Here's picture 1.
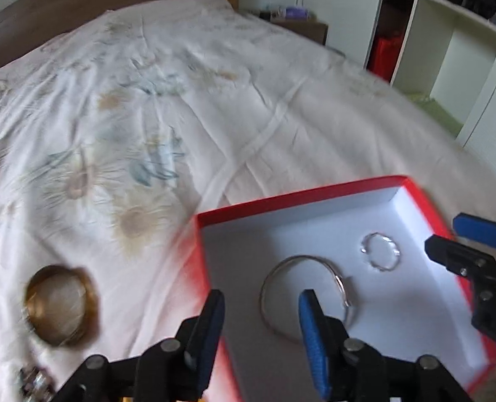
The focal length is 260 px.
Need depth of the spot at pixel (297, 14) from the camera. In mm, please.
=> 1363 mm.
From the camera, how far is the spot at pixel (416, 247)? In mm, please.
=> 212 mm.
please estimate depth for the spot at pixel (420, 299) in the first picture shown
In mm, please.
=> 180 mm.
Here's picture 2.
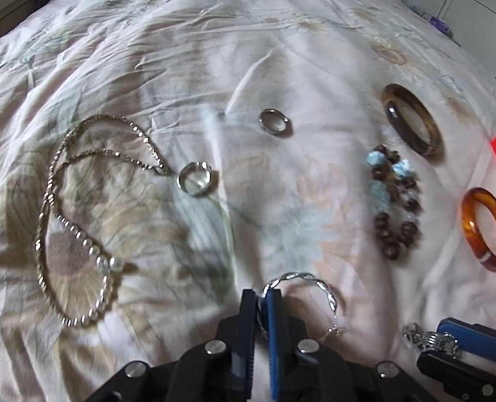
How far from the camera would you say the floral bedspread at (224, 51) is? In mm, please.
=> 203 mm.
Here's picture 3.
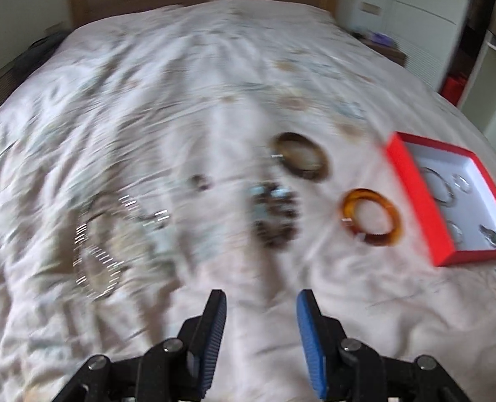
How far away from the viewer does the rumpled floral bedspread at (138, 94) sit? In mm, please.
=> 411 mm.
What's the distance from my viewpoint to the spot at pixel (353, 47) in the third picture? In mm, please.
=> 863 mm.
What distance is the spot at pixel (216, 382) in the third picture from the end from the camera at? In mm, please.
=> 142 mm.
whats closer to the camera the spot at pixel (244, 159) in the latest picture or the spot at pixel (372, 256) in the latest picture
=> The spot at pixel (372, 256) in the latest picture.
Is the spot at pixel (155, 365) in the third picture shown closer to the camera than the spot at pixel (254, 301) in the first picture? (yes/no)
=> Yes.
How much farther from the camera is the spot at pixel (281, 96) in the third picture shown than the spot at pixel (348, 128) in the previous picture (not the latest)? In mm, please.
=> 279 mm.
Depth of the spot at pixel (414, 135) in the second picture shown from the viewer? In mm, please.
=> 173 mm.
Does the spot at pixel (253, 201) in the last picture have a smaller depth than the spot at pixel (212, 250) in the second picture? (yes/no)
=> No.
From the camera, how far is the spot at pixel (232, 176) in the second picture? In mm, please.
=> 143 mm.
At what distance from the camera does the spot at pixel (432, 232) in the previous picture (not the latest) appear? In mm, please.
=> 146 mm.
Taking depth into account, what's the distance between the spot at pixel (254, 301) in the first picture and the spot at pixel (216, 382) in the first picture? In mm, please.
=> 67 mm.
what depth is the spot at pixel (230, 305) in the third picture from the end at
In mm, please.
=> 178 mm.
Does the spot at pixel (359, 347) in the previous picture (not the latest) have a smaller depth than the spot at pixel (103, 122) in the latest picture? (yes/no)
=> Yes.
